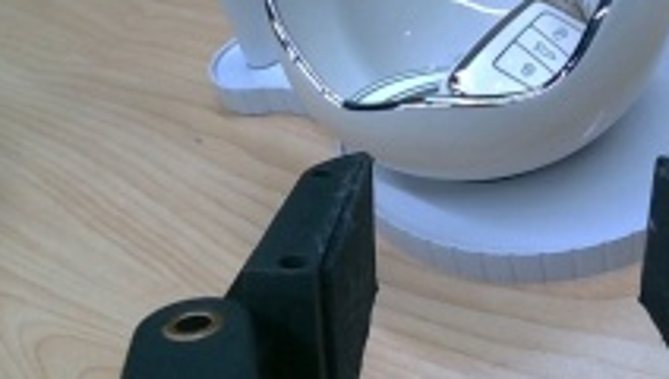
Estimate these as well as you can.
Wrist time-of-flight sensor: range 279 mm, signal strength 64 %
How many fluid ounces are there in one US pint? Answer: 16 US fluid ounces
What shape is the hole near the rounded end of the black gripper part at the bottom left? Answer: It is a round hole with a brass-coloured rim, looking oval from this angle.
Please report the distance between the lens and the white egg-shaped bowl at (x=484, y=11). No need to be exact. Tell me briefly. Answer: I'd say 27 cm.
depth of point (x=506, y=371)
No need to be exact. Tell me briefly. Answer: Maybe 21 cm.
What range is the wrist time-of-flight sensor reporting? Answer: The sensor is reporting a range of 279 mm.
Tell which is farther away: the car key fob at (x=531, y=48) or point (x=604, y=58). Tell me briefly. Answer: My answer is the car key fob at (x=531, y=48).
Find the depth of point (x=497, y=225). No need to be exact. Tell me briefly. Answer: The depth is 23 cm.
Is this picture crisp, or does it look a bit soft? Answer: It looks a bit soft, with fine details slightly blurred.
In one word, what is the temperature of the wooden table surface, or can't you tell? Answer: Unknown
